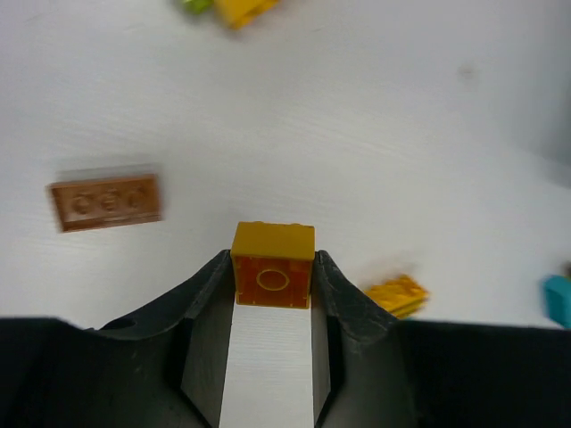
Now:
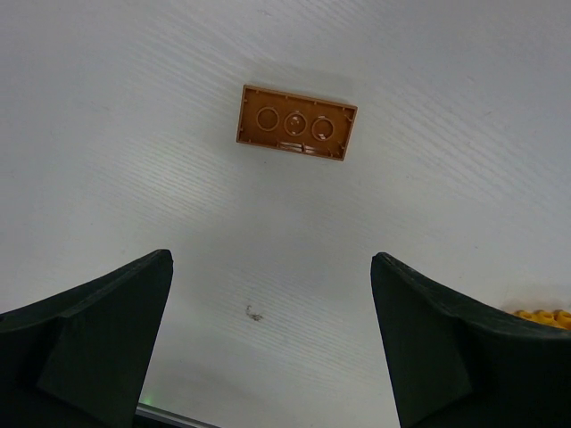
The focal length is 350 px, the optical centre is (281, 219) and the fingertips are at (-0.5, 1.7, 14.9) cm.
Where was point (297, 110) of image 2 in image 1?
[105, 191]
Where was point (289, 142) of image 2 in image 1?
[111, 217]
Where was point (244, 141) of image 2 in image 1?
[71, 229]
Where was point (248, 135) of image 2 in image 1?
[72, 223]
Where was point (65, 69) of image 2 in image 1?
out of view
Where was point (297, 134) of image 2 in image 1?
[113, 210]
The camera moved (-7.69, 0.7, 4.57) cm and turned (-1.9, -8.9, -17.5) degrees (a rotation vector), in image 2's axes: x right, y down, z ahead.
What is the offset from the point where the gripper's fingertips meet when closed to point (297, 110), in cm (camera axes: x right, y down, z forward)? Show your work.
Same point in image 1: (105, 191)
Lens distortion: small
Corrected for the turn = (105, 191) rotated by (1.9, 8.9, 17.5) degrees = (184, 140)
Shift in x = 184 - 297 = -113 px
Pixels from centre = 184 - 281 = -97 px
Depth = (focal length · move right - pixels from centre · move ahead) / shift = (350 · (-7.69) - (-97) · 4.57) / (-113) = (-2691.5 - (-443.29)) / (-113) = -2248.21 / (-113) = 19.9 cm
Right of the camera = (x - centre x) · depth / focal length = (297 - 281) · 19.9 / 350 = 0.9 cm
Down from the camera = (y - centre y) · depth / focal length = (110 - 219) · 19.9 / 350 = -6.2 cm
Offset = (right, down, depth) - fingertips = (0.9, -6.2, 19.9) - (-0.5, 1.7, 14.9) = (1.4, -7.9, 5.0) cm
Is that point where the fingertips would close? no
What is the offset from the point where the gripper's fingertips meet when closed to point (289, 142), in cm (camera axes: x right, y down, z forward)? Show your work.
Same point in image 1: (111, 217)
Lens distortion: small
Corrected for the turn = (111, 217) rotated by (1.9, 8.9, 17.5) degrees = (182, 166)
Shift in x = 182 - 289 = -107 px
Pixels from centre = 182 - 281 = -99 px
Depth = (focal length · move right - pixels from centre · move ahead) / shift = (350 · (-7.69) - (-99) · 4.57) / (-107) = (-2691.5 - (-452.43)) / (-107) = -2239.07 / (-107) = 20.9 cm
Right of the camera = (x - centre x) · depth / focal length = (289 - 281) · 20.9 / 350 = 0.5 cm
Down from the camera = (y - centre y) · depth / focal length = (142 - 219) · 20.9 / 350 = -4.6 cm
Offset = (right, down, depth) - fingertips = (0.5, -4.6, 20.9) - (-0.5, 1.7, 14.9) = (1.0, -6.3, 6.0) cm
Is that point where the fingertips would close? no
